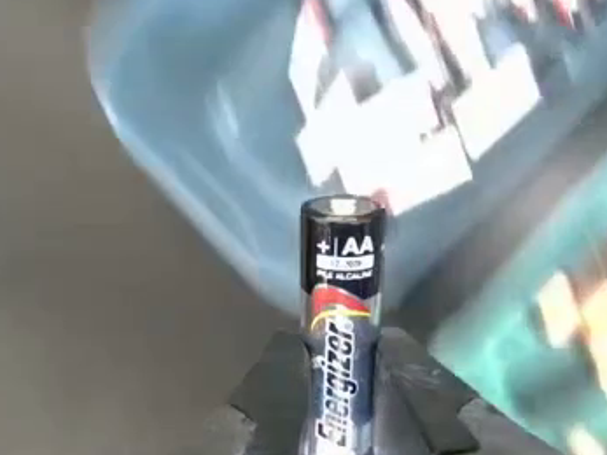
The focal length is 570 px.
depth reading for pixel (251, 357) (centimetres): 26.1
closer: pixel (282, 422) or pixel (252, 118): pixel (282, 422)
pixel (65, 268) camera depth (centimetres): 29.0
